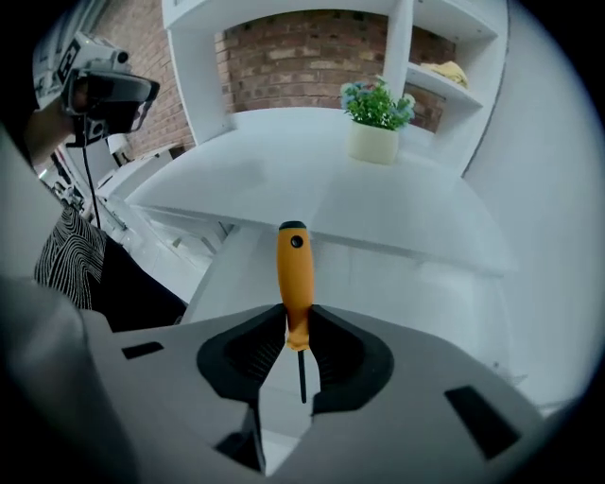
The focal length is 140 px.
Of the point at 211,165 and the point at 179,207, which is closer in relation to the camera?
the point at 179,207

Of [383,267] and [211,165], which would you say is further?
[211,165]

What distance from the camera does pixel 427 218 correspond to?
0.587 feet

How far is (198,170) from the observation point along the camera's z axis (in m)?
0.295

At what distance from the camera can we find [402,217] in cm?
17.9

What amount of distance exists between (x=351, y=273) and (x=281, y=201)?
7.17 inches

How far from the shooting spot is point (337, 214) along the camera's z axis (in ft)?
0.604

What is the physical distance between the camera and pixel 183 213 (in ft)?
0.690

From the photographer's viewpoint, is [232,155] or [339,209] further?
[232,155]

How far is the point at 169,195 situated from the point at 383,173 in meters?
0.456

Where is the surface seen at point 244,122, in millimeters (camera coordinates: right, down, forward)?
(-274, -565, 565)

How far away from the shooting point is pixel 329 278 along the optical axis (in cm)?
25.3

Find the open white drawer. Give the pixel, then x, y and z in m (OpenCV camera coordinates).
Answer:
(417, 280), at (0.240, 0.089, 0.235)

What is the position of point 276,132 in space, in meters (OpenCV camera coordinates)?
(-0.085, -0.380, 0.450)

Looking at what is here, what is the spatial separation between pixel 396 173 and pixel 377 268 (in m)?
0.211

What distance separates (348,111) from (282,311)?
40.3cm

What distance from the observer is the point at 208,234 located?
0.803ft

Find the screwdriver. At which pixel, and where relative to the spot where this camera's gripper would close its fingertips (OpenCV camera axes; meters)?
[295,276], offset (0.004, -0.023, -0.001)

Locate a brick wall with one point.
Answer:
(303,43)

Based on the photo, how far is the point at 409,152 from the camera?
0.363 metres
